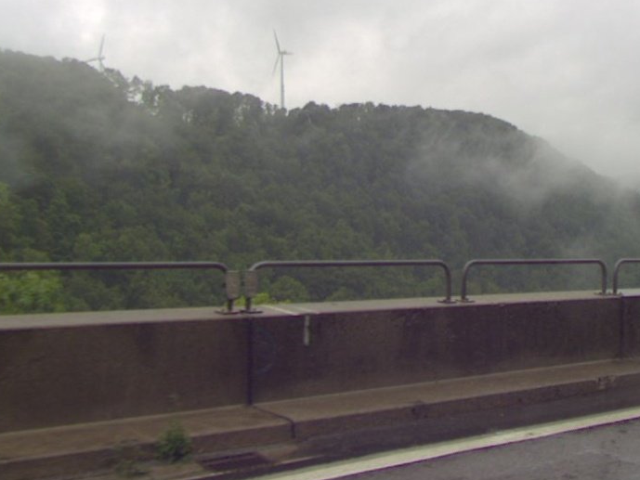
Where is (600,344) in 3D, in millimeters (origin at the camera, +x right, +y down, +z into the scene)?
(3147, 1137, 10137)

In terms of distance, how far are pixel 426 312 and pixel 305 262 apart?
53.3 inches

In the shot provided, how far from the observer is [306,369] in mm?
7820

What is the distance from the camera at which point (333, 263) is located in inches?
323

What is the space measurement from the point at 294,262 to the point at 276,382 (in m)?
1.01

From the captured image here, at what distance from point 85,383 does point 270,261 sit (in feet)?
6.05

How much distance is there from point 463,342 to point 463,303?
0.36 metres

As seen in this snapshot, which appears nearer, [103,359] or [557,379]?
[103,359]

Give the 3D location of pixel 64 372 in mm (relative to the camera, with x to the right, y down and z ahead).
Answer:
(-1774, 899, 6578)

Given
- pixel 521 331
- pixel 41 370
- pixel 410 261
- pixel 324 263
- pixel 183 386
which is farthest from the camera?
pixel 521 331

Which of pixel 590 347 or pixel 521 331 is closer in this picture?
pixel 521 331

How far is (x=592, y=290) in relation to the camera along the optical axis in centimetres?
1058

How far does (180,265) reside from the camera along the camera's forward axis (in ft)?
23.9

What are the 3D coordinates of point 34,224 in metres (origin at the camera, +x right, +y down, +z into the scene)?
(-3.33, -0.17, 11.09)

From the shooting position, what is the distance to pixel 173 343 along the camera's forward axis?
706 cm

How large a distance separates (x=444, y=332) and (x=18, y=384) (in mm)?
3980

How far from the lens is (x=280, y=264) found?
25.6ft

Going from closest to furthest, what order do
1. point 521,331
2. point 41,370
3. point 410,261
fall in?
1. point 41,370
2. point 410,261
3. point 521,331

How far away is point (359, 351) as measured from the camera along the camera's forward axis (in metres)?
8.12

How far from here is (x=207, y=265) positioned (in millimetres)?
7372

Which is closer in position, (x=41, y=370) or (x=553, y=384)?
(x=41, y=370)

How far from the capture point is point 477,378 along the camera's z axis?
894cm

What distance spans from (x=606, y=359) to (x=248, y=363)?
4.63 meters
